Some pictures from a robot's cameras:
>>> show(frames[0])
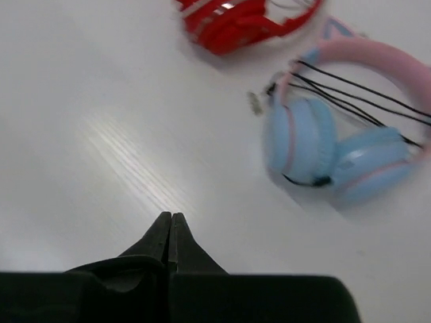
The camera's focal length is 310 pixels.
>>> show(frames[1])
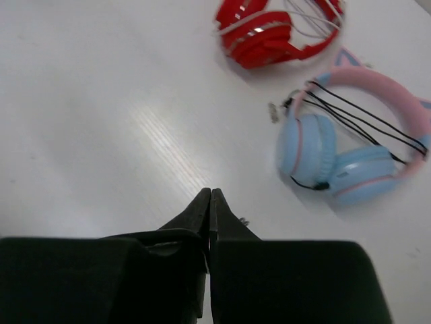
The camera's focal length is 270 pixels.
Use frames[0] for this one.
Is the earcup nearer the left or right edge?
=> right
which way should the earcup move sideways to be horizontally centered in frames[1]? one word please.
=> left
